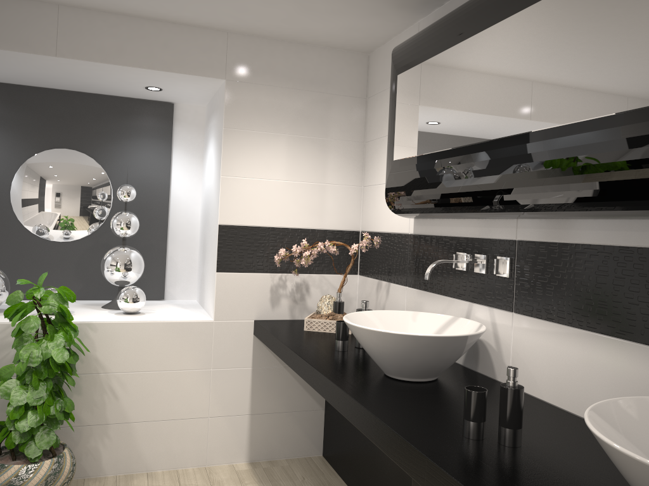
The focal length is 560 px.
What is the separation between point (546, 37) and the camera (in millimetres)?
1662

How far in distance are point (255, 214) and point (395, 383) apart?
154 cm

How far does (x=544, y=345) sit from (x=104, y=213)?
2948mm

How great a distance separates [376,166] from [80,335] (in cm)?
191

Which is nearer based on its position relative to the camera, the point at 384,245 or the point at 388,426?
the point at 388,426

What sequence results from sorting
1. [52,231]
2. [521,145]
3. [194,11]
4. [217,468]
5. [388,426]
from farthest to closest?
[52,231] → [217,468] → [194,11] → [521,145] → [388,426]

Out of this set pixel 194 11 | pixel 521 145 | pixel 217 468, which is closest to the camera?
pixel 521 145

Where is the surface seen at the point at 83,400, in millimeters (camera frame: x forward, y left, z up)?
(3020, 1293, -949)

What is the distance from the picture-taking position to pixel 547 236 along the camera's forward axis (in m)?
1.98

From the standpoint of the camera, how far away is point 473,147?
200cm

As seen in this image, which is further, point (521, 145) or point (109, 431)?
point (109, 431)

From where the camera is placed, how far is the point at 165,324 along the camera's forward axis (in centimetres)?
316

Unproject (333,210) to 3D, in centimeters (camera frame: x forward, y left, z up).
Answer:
(349, -6, 9)

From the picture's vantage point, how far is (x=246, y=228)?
3306 millimetres

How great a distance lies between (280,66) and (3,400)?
7.76ft

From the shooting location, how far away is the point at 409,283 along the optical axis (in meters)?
2.92

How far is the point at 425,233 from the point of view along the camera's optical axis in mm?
2789

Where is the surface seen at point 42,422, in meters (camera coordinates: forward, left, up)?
(2.59, 1.30, -0.91)

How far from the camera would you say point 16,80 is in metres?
3.51

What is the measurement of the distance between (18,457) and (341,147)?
237 cm

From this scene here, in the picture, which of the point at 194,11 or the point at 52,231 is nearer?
the point at 194,11

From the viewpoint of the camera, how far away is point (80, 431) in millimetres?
3017

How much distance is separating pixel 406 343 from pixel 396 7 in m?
1.71
